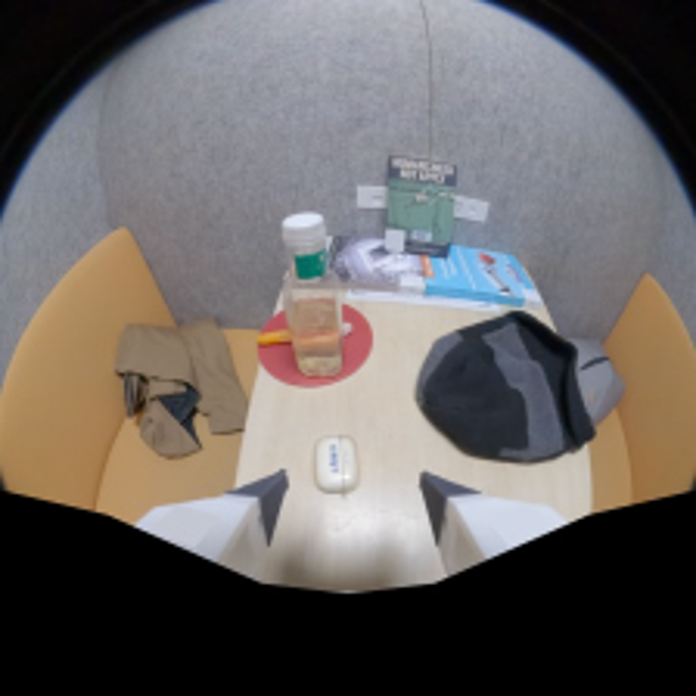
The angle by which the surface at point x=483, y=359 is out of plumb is 59°.
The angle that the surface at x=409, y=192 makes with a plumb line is 19°.
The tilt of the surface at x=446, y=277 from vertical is 89°.
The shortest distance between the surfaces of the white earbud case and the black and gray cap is 9 cm.
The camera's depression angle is 48°.
